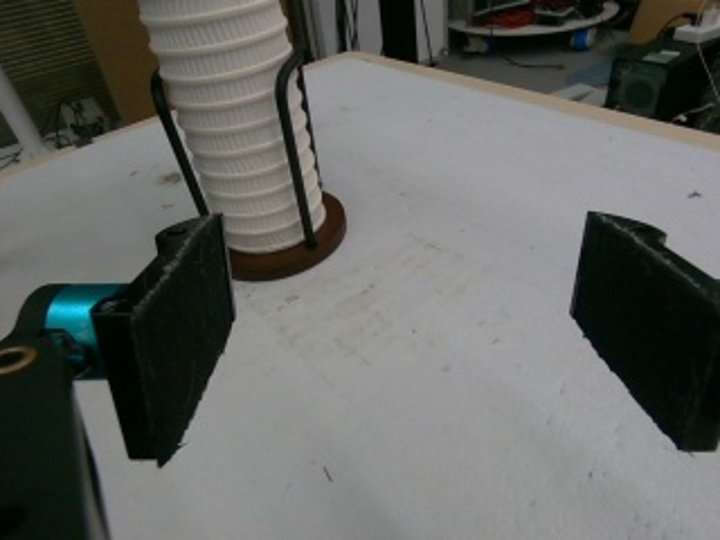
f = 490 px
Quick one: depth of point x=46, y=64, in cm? about 212.8 centimetres
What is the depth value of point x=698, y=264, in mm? about 290 millimetres
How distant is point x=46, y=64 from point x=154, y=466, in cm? about 249.3 centimetres
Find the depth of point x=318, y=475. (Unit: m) about 0.215 metres
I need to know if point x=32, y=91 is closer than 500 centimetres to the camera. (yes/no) yes
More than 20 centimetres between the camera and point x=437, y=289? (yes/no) yes
